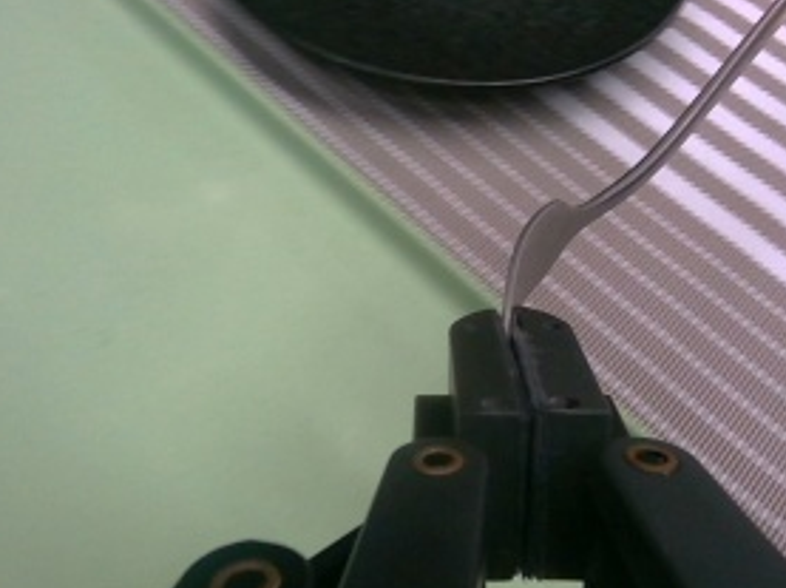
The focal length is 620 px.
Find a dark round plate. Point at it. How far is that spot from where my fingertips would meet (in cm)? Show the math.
Where the fingertips would meet: pixel (498, 362), depth ≈ 11.2 cm
Dark round plate: pixel (427, 35), depth ≈ 23.9 cm
Ahead = object depth − fingertip depth = 23.9 − 11.2 = 12.7 cm
Right of the fingertips ≈ -1.8 cm
Down from the fingertips ≈ -11.9 cm
Straight-line distance = √(ahead² + right² + down²) = √(12.7² + (-1.8)² + (-11.9)²) = 17.5 cm
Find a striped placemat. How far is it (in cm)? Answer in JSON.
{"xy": [778, 296], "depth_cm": 21.3}
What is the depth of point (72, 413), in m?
0.171
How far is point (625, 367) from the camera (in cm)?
19.5
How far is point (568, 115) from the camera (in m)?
0.241
